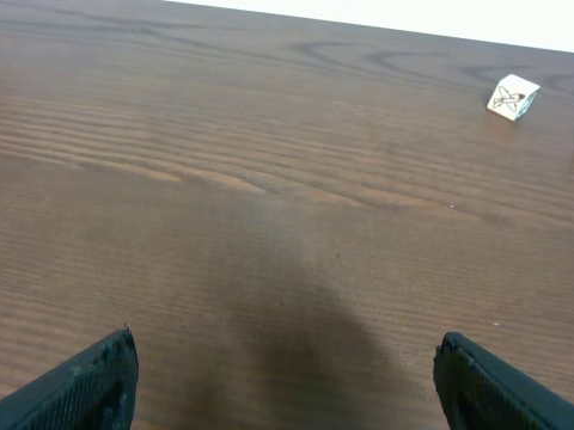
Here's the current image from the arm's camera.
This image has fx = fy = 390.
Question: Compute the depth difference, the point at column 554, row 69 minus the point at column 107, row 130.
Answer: 0.153 m

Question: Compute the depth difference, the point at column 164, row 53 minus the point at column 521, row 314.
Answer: 0.188 m

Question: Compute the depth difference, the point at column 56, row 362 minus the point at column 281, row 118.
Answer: -0.159 m

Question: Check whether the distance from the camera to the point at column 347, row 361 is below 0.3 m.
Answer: Yep

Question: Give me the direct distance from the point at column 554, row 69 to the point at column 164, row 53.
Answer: 0.461 m

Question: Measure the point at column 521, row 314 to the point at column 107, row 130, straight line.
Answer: 0.326 m

